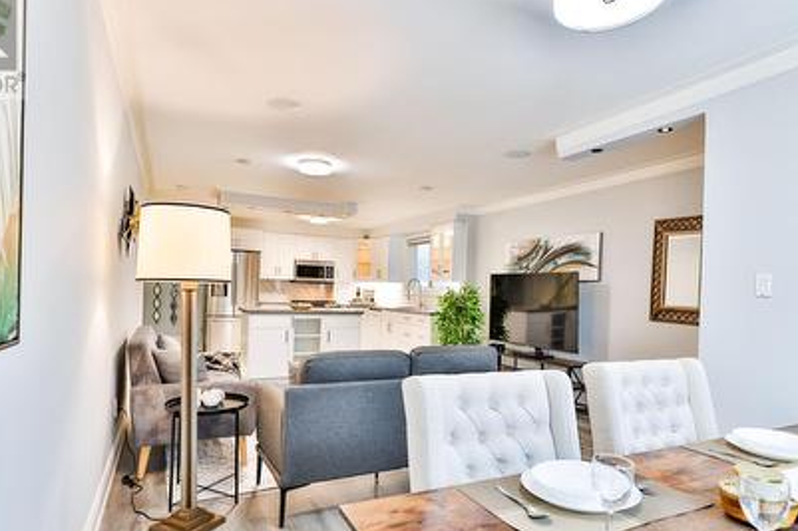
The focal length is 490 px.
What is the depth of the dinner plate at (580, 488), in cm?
110.9
